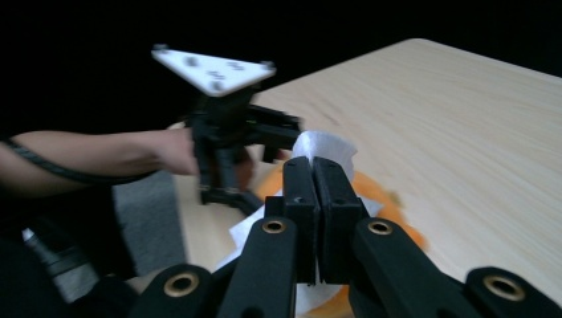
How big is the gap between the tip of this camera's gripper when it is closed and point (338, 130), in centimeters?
34.4

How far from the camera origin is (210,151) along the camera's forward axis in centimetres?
25.5

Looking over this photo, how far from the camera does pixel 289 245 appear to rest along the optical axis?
0.207 feet

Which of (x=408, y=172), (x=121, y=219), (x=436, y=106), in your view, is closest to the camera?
(x=408, y=172)

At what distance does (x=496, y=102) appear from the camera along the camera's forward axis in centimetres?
42.4

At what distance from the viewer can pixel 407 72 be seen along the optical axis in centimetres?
54.5

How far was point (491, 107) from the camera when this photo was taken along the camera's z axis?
1.363 ft

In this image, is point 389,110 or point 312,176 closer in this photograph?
point 312,176

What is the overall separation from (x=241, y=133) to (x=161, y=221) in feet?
3.85

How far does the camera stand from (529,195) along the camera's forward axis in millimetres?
295

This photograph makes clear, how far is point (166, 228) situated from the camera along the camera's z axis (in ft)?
4.09

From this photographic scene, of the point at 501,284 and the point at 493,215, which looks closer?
the point at 501,284

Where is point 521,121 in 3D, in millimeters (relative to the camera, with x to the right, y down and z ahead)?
(323, -50, 383)

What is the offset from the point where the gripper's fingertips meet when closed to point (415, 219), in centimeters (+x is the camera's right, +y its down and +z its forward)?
(13.1, 5.6, 18.6)

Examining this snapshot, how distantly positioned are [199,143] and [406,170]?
249mm

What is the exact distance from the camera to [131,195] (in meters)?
1.47

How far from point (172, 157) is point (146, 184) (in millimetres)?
1354

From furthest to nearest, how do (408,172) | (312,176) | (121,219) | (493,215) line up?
(121,219) > (408,172) > (493,215) > (312,176)

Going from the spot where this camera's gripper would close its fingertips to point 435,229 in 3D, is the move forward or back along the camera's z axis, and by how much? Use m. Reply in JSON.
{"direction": "forward", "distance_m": 0.173}

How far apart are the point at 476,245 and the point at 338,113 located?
0.28 meters

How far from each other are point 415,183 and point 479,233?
8.2 centimetres

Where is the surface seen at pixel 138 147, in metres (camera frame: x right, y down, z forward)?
(-0.156, -0.012, 0.315)

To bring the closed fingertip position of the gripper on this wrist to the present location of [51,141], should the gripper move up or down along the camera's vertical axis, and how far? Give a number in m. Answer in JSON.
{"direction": "up", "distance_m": 0.027}

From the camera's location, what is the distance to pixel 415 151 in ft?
1.23

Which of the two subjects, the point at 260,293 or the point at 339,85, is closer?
the point at 260,293

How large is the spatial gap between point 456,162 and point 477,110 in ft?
0.41

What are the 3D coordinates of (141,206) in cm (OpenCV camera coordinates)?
(-67.7, 22.9, 139.3)
